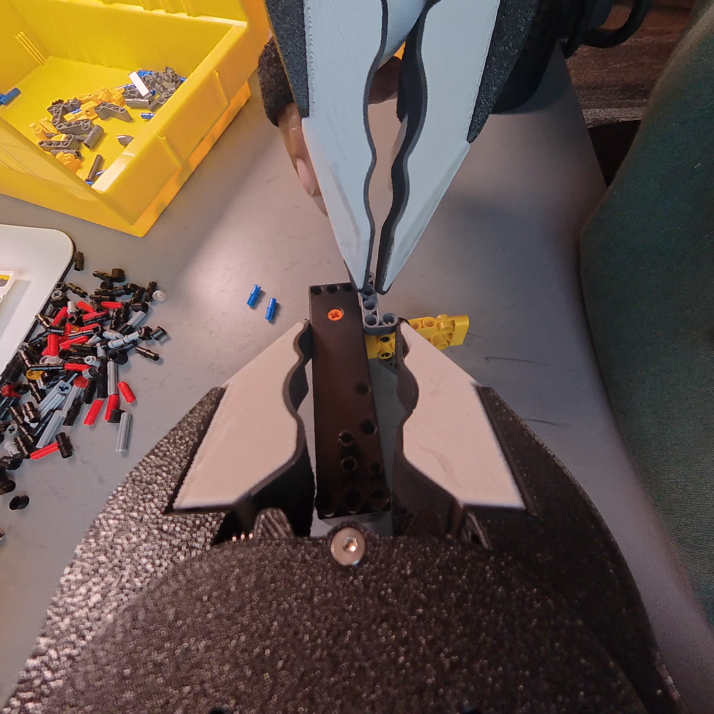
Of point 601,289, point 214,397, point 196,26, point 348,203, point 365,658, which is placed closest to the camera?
point 365,658

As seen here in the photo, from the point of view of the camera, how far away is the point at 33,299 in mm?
223

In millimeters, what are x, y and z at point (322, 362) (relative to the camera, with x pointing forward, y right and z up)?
(128, -15, -2)

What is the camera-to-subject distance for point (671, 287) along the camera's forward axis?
14.6cm

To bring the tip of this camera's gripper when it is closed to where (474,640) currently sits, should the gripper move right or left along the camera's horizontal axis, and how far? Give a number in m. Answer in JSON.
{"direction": "right", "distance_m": 0.016}

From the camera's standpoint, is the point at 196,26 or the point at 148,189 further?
the point at 196,26

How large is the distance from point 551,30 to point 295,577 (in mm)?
438

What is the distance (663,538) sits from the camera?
0.496ft

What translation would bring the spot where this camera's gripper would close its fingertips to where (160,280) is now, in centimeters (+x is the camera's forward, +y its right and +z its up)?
(7.5, -14.9, 4.4)

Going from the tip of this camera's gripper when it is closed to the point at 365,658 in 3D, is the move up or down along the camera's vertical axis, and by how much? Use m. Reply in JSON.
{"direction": "down", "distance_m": 0.055}

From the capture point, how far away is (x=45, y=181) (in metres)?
0.200

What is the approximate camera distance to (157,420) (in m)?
0.190

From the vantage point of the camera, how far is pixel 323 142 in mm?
106

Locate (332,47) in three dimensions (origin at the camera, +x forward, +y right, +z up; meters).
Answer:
(0.096, -0.008, 0.099)

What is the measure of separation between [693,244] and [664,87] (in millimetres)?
82

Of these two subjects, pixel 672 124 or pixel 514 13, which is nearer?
pixel 514 13

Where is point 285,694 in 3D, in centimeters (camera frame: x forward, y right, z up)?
(3.8, -0.9, -4.2)

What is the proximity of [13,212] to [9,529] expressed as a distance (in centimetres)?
26.3

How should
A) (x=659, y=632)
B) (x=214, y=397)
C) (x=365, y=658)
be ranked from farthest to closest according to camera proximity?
(x=659, y=632) > (x=214, y=397) > (x=365, y=658)

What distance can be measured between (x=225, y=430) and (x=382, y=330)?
0.080 meters

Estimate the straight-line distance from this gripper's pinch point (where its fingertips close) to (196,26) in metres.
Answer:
0.325

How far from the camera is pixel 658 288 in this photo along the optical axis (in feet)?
0.498

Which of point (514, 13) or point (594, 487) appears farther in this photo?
point (594, 487)

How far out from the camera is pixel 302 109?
0.334ft

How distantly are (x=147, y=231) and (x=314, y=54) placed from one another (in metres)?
0.214

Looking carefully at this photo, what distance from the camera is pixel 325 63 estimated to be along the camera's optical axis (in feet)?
0.320

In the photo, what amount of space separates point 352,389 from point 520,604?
0.084 m
